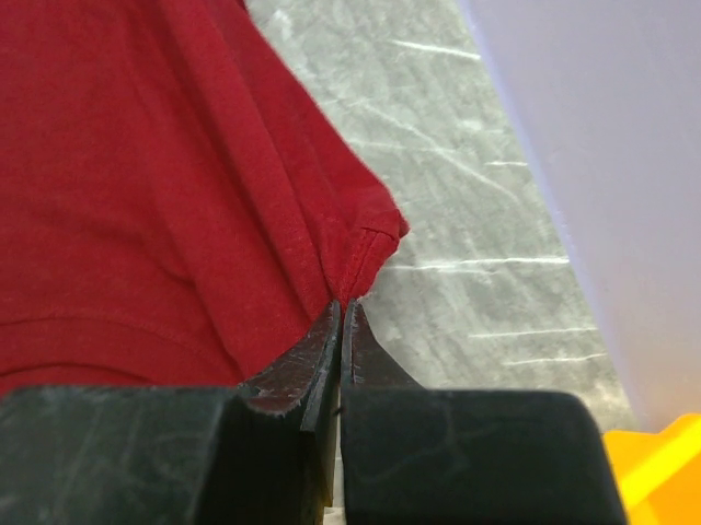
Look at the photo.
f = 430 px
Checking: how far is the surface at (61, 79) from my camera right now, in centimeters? 20.4 cm
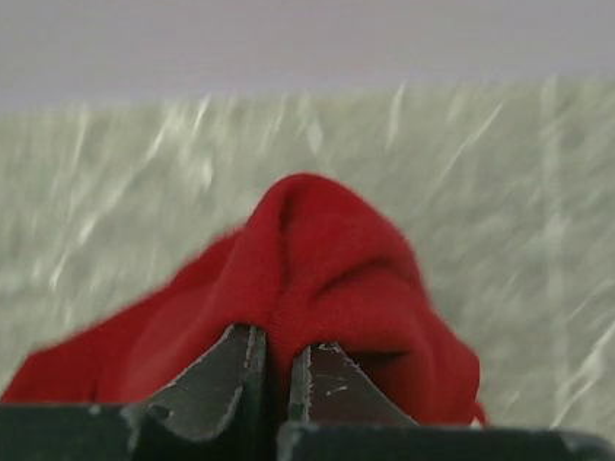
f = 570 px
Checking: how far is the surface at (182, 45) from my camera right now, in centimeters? 45.8 cm
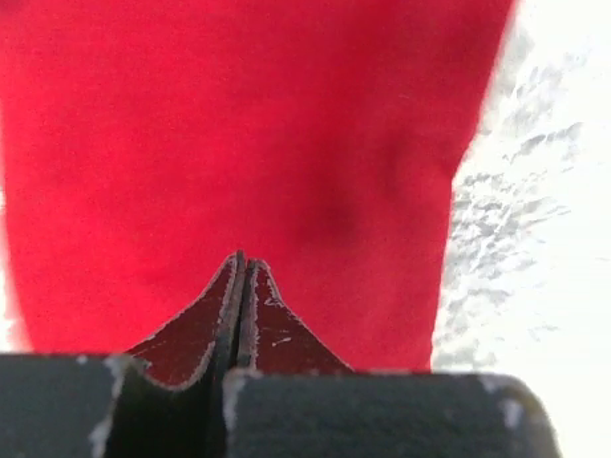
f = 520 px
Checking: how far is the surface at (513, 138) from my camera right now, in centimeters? 25.2 cm
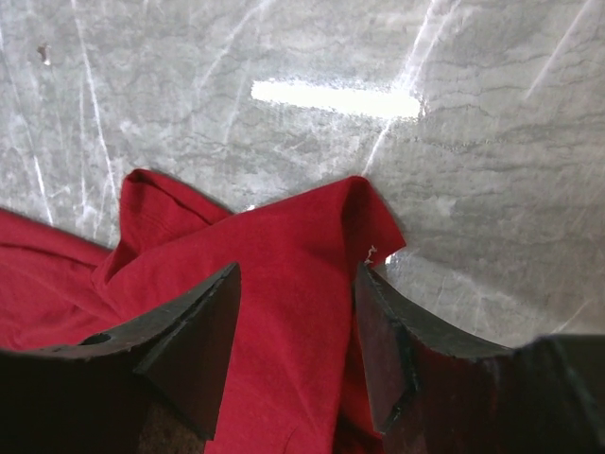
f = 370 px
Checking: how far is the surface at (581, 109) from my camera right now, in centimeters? 11.9 cm
